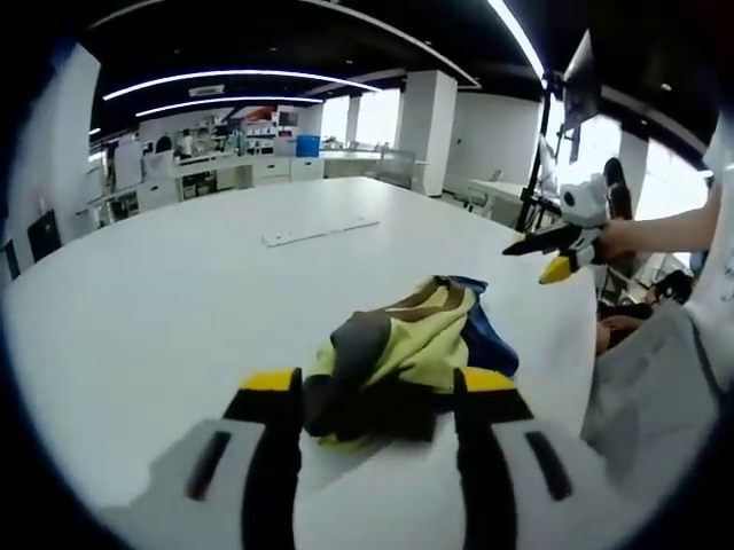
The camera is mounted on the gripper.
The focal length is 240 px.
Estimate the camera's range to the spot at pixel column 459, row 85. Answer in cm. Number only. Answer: 390.1
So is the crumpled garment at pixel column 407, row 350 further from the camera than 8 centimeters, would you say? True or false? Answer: true
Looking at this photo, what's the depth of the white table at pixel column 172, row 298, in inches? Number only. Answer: 10.8
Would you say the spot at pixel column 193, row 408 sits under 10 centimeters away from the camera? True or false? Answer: false
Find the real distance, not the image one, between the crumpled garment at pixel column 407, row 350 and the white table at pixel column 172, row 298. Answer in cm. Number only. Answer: 35.1
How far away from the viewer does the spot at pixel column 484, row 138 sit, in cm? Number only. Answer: 427.6
